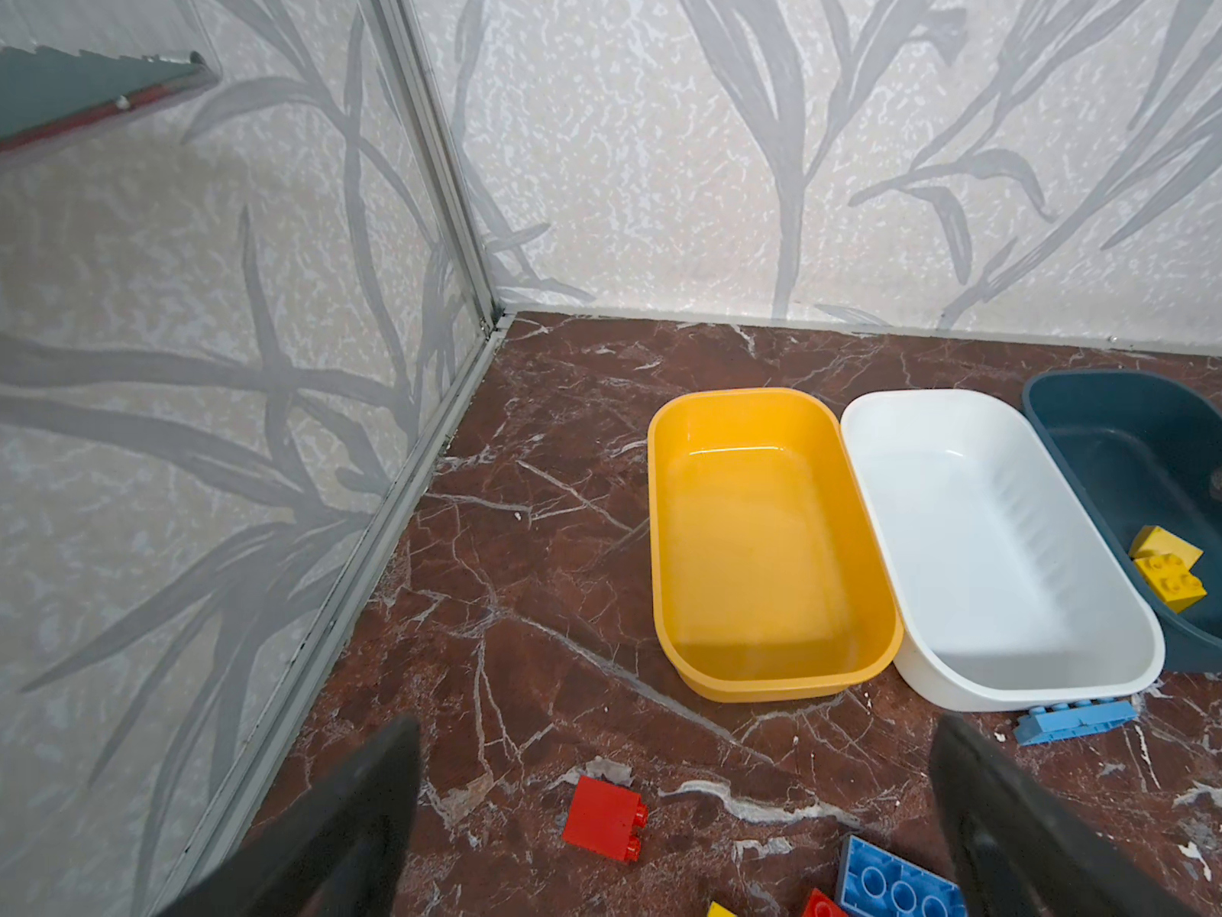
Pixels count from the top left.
**Give me the width of the small red brick at <604, 818>, please.
A: 205 millimeters
B: 120 millimeters
C: 70 millimeters
D: 41 millimeters**
D

**Could you estimate how far the small red brick at <604, 818> is from the camera?
A: 126 millimeters
B: 82 millimeters
C: 298 millimeters
D: 194 millimeters**
C

**Measure how far the light blue brick at <1074, 719> and the small red brick at <604, 818> are from each other.
A: 595 millimeters
B: 297 millimeters**
B

